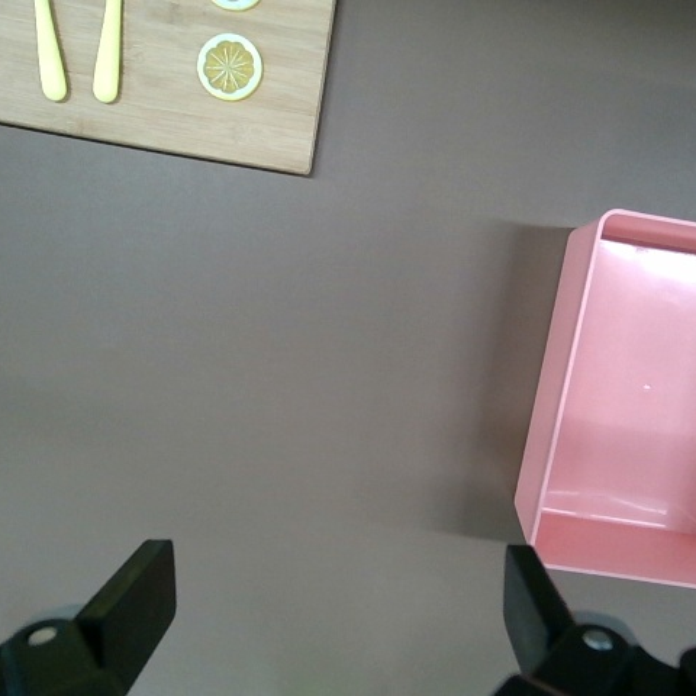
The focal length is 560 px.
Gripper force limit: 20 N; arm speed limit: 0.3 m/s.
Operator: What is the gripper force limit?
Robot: 20 N
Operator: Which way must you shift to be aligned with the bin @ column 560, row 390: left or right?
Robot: right
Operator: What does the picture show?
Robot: A grey surface seen from above, with a wooden board at the top left, a pink container on the right and black gripper fingers at the bottom.
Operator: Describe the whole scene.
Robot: A light wooden board with two yellow handle-like pieces and round citrus slices is at the top left of a grey surface. An empty pink rectangular container is at the right, partly out of view. Two black gripper fingers reach in from the bottom corners.
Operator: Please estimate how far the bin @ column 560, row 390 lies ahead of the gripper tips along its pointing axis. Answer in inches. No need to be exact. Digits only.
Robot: 13
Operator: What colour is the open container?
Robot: Pink
